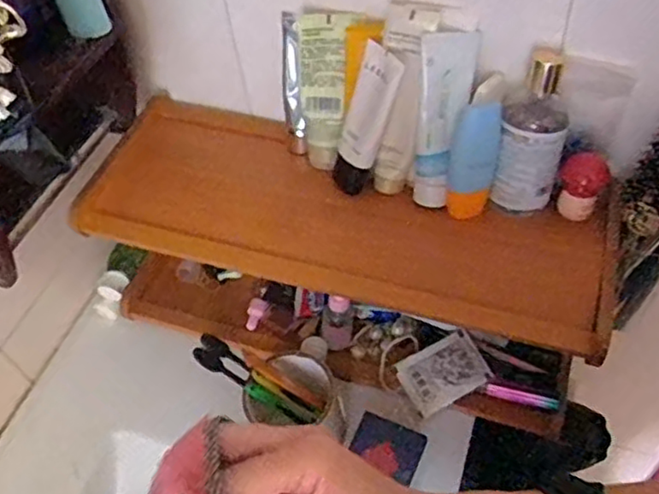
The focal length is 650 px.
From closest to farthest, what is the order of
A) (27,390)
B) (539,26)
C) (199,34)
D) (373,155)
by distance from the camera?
(539,26) → (373,155) → (199,34) → (27,390)

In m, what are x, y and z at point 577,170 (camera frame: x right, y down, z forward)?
(0.214, -0.066, 0.558)

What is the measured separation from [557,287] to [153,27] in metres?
0.45

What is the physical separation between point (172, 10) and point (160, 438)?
43.3 cm

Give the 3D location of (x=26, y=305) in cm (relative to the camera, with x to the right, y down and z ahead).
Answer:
(-32.8, 6.3, 70.3)

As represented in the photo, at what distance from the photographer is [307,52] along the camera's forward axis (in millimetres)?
578

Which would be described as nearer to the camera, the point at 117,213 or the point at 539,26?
the point at 539,26

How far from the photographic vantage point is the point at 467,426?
0.64 m

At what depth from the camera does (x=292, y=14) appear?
577 mm

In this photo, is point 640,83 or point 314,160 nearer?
point 640,83

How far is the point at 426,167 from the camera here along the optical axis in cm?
56.5

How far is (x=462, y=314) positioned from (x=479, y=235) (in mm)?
78

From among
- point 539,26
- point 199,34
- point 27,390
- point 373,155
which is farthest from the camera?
point 27,390

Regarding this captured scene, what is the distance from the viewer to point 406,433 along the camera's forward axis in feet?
1.97

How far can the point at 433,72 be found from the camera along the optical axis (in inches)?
20.95

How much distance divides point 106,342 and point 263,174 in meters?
0.27

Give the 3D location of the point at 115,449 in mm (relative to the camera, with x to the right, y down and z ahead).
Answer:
(-222, 211, 674)

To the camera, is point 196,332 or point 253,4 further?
point 196,332

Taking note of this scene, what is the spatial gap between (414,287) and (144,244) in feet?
0.82

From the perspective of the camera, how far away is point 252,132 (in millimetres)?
679

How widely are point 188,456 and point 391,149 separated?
0.36 meters

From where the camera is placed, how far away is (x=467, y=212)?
0.57 meters

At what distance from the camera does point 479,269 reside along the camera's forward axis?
0.55 m
